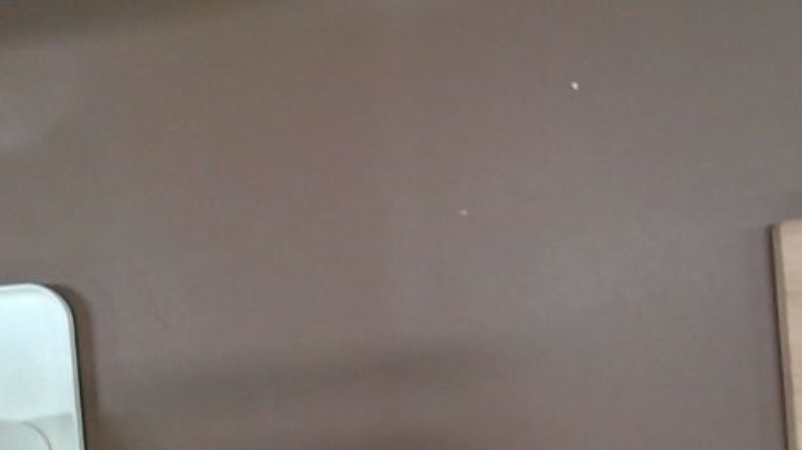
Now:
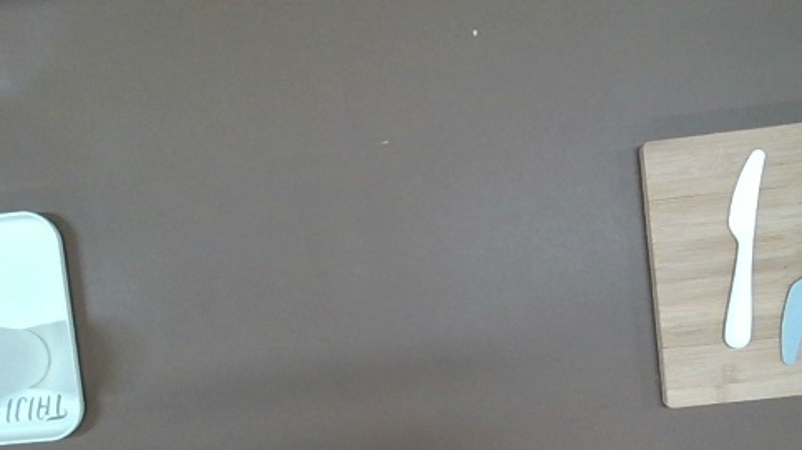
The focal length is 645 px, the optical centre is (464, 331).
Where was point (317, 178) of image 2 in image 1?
[380, 253]
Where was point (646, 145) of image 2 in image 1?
[784, 225]
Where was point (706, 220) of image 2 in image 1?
out of view
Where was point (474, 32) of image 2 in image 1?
[573, 85]
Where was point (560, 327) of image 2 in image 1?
[671, 442]
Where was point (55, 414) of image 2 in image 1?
out of view
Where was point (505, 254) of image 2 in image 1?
[606, 352]
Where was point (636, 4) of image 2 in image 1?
[772, 55]
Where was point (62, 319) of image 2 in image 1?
[68, 411]
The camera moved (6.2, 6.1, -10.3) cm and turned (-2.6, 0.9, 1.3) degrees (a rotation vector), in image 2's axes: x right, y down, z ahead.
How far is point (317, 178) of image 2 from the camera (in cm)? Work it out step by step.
Match in image 1: (380, 253)
Lens distortion: small
With the camera's turn undone = (380, 253) rotated by (2.6, -0.9, -1.3) degrees = (367, 225)
Shift in x = 367 − 317 = 50 px
Pixels from centre = 367 − 464 = -97 px
Depth = (focal length × move right − pixels from centre × move ahead) / shift = (645 × 6.2 − (-97) × (-10.3)) / 50 = (3999 − 999.1) / 50 = 2999.9 / 50 = 60.0 cm
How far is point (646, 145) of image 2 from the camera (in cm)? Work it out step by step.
Match in image 1: (784, 225)
Lens distortion: small
With the camera's turn undone = (784, 225) rotated by (2.6, -0.9, -1.3) degrees = (771, 188)
Shift in x = 771 − 646 = 125 px
Pixels from centre = 771 − 464 = 307 px
Depth = (focal length × move right − pixels from centre × move ahead) / shift = (645 × 6.2 − 307 × (-10.3)) / 125 = (3999 − (-3162.1)) / 125 = 7161.1 / 125 = 57.3 cm
